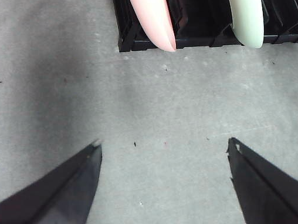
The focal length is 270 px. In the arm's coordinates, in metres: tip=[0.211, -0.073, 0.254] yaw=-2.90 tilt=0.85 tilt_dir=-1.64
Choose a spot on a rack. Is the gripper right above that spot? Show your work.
Rack: pixel (196, 7)
Where the gripper would land: (103, 186)
Error right in the image ≈ 0.126 m
Error up in the image ≈ 0.287 m
Image right, in the arm's axes = (cos(yaw), sin(yaw)) = (cos(-2.90), sin(-2.90)) = (-0.971, -0.239)
Image up, in the arm's axes = (-sin(yaw), cos(yaw)) = (0.239, -0.971)
Move = error right · image right + error up · image up = 0.126 · (-0.971, -0.239) + 0.287 · (0.239, -0.971) = (-0.054, -0.309) m
New position = tip + move = (0.211, -0.073) + (-0.054, -0.309) = (0.157, -0.382) m
Length of the move = √((-0.054)² + (-0.309)²) = 0.314 m
Lined up (within 0.02 m)? 0.314 ≥ 0.02, so no
